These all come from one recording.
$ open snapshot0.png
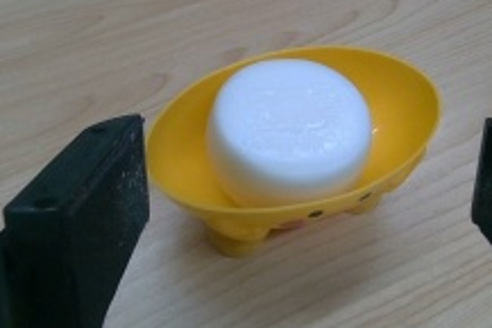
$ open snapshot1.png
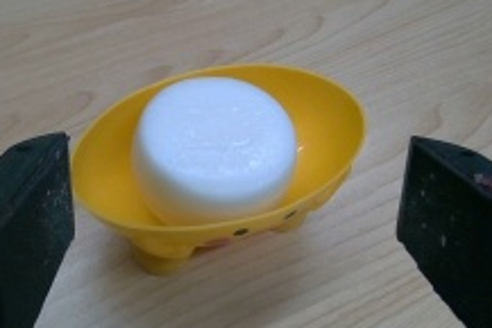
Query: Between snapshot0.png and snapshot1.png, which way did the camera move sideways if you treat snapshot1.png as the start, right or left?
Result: left
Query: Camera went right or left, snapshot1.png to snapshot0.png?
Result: left
